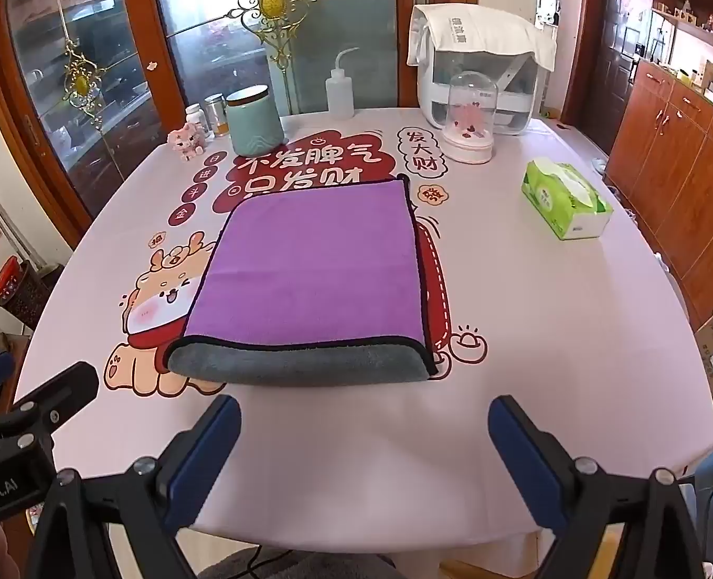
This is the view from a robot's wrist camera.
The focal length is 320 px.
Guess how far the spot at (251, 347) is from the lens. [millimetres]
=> 331 millimetres
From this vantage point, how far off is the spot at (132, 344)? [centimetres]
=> 35.2 centimetres
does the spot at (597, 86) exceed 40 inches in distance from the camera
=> yes
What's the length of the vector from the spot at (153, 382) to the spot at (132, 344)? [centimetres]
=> 7.7 centimetres
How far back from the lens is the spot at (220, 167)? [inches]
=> 24.0 inches
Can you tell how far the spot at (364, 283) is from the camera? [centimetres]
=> 38.1 centimetres
